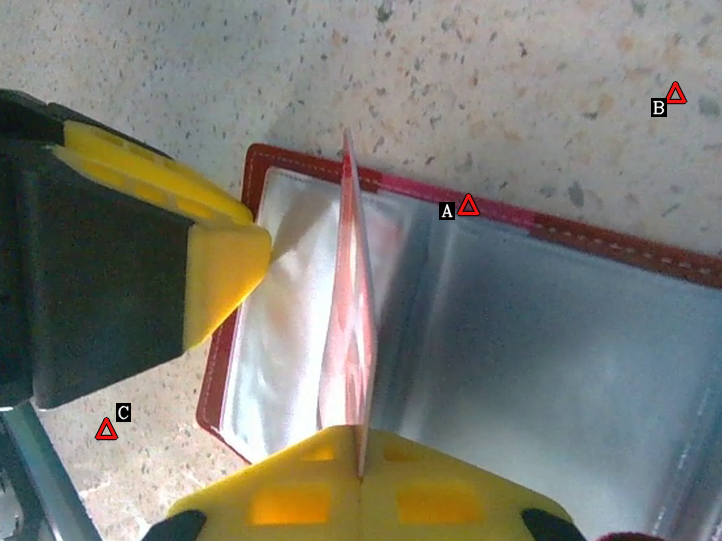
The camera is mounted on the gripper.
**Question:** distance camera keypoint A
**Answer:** 12.0 cm

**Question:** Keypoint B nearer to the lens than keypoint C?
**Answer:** Yes

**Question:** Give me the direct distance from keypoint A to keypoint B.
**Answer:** 4.6 cm

